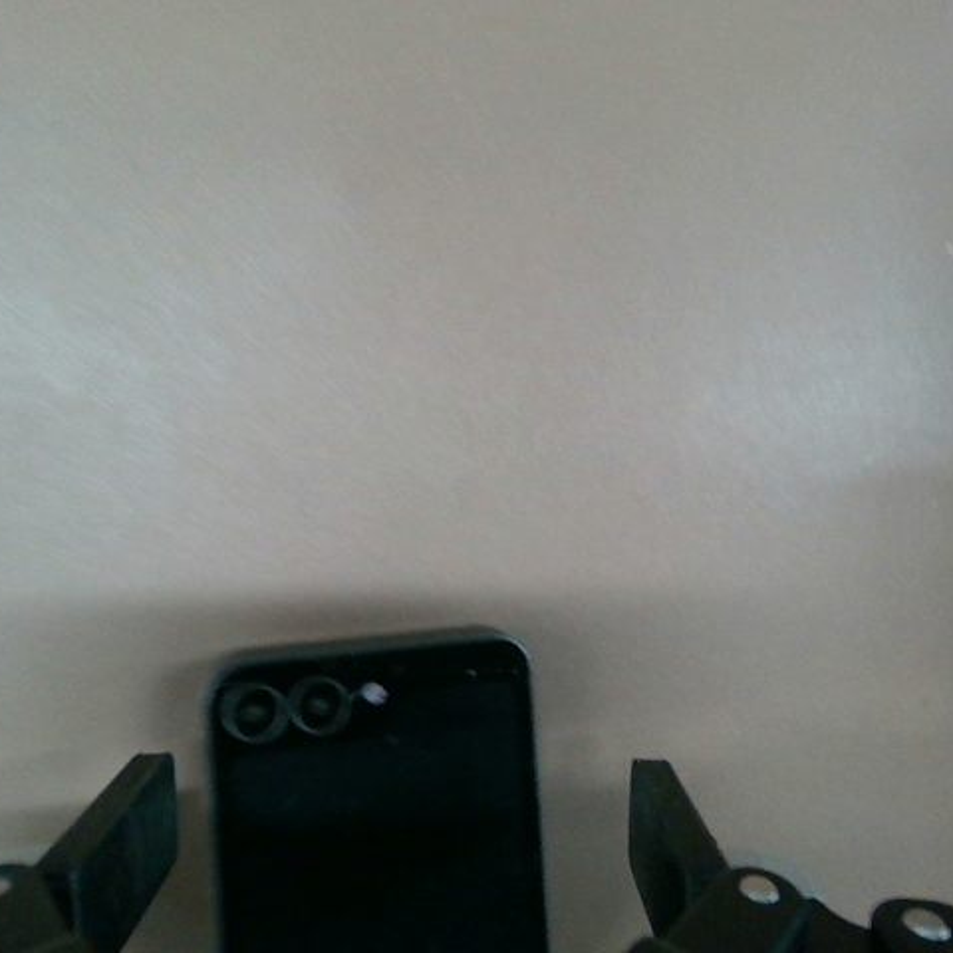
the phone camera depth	5.9 inches
